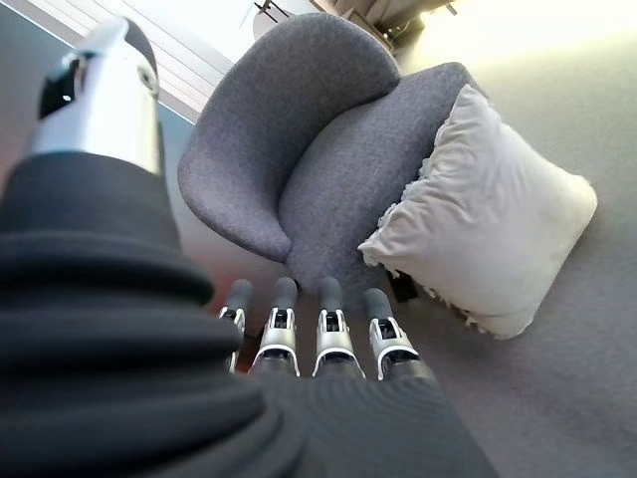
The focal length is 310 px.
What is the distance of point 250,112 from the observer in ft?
3.876

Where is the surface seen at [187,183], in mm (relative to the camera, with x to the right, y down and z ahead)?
(-355, -121, 1021)

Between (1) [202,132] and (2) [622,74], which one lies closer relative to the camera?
(2) [622,74]

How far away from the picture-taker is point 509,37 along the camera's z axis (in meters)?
1.231

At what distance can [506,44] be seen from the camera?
123.0 cm

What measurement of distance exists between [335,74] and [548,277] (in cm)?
75.8

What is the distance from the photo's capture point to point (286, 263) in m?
0.889

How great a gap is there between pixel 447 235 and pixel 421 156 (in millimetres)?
211

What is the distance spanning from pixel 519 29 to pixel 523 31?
3.1cm

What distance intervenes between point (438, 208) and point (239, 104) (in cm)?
85.3

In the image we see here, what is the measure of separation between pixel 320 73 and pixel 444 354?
0.883 meters

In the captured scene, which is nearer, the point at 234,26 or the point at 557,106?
the point at 557,106

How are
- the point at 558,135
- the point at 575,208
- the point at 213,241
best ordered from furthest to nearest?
the point at 213,241
the point at 558,135
the point at 575,208

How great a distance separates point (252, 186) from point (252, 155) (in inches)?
5.36

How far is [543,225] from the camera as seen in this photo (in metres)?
0.609

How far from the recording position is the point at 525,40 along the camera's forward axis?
1.153 meters

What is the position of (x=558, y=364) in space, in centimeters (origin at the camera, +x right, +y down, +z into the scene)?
(50.5, 27.7, 61.3)

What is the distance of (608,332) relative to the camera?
1.899 ft

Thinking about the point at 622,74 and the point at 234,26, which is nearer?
the point at 622,74

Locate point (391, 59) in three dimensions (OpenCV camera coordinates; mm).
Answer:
(258, -437, 855)

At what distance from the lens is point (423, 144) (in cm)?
71.8

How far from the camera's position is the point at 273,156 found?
1.213 metres

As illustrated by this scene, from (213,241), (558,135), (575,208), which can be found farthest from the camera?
(213,241)
